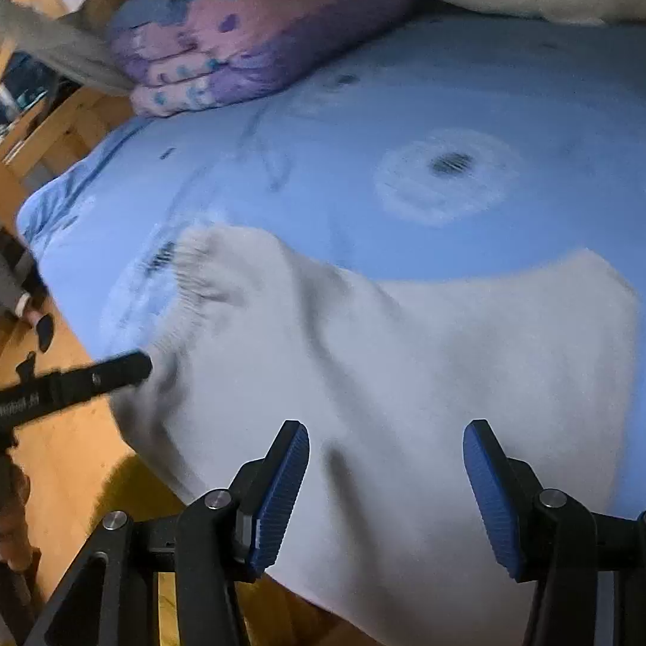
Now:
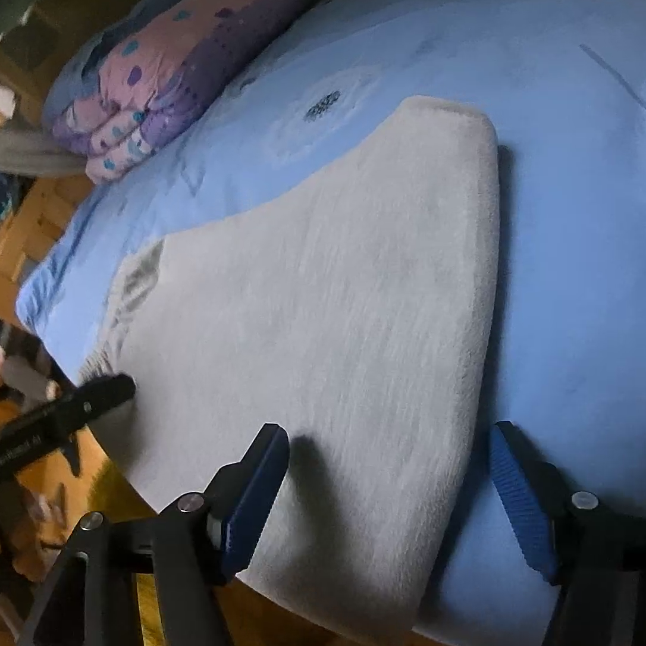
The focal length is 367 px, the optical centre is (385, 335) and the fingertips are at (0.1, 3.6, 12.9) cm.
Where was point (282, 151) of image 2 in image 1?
[401, 197]
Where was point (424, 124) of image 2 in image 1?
[602, 289]
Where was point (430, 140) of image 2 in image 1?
[607, 309]
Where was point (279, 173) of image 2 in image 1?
[400, 225]
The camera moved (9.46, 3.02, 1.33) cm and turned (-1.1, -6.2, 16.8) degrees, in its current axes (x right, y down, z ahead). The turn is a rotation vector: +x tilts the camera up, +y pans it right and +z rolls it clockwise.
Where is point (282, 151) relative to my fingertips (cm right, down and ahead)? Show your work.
Same point in image 1: (401, 197)
Lens distortion: too large to triangulate
Depth by eye: about 25.4 cm
Right of the camera: about -8.1 cm
Down from the camera: about -14.4 cm
Offset = (right, down, depth) - fingertips = (-8.1, -14.4, 25.4) - (0.1, 3.6, 12.9) = (-8.2, -18.0, 12.5) cm
Would closing now pinch that exact spot? no
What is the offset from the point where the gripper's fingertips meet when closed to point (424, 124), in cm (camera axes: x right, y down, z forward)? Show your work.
Same point in image 1: (602, 289)
Lens distortion: too large to triangulate
Depth by eye: about 14.1 cm
Right of the camera: about 1.7 cm
Down from the camera: about -9.3 cm
Offset = (right, down, depth) - fingertips = (1.7, -9.3, 14.1) - (0.1, 3.6, 12.9) = (1.6, -12.9, 1.2) cm
Would closing now pinch that exact spot? no
